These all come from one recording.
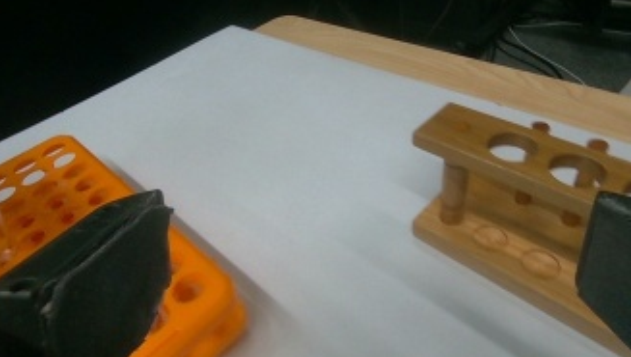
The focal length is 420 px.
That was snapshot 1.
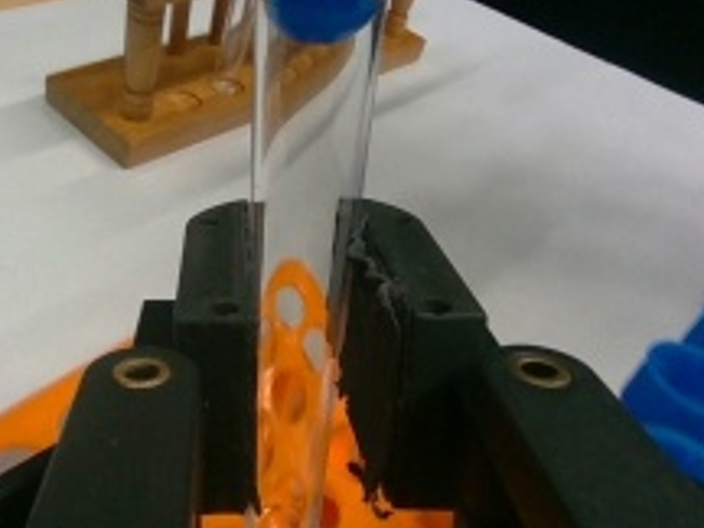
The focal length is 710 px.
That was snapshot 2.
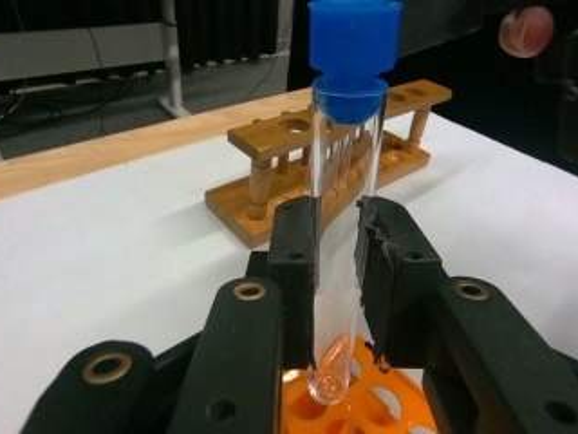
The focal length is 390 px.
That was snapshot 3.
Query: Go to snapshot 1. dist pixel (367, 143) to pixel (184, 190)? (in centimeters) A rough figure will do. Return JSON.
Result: {"estimate_cm": 16}
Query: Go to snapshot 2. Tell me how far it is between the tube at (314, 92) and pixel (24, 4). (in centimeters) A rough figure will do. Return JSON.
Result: {"estimate_cm": 46}
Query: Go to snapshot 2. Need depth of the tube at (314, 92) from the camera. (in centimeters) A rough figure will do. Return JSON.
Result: {"estimate_cm": 7}
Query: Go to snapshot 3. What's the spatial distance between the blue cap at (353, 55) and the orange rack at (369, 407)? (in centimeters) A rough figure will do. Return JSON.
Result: {"estimate_cm": 15}
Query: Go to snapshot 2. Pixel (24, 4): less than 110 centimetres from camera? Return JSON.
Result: {"estimate": true}
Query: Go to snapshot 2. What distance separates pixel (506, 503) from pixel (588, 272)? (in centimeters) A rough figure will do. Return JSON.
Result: {"estimate_cm": 29}
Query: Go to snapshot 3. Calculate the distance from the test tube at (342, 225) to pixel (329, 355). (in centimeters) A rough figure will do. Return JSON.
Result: {"estimate_cm": 4}
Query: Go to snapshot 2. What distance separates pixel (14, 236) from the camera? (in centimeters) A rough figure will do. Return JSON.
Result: {"estimate_cm": 26}
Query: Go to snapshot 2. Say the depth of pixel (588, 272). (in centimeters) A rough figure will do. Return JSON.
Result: {"estimate_cm": 35}
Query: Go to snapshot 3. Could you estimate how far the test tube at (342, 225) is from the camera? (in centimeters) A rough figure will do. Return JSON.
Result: {"estimate_cm": 8}
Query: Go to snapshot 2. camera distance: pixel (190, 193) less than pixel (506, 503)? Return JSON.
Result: {"estimate": false}
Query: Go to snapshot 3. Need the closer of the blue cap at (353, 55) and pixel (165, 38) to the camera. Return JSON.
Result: {"estimate": "blue cap at (353, 55)"}
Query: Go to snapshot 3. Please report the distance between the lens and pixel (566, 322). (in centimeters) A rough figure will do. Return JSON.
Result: {"estimate_cm": 27}
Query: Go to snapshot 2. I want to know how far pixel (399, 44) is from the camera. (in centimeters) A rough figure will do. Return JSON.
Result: {"estimate_cm": 45}
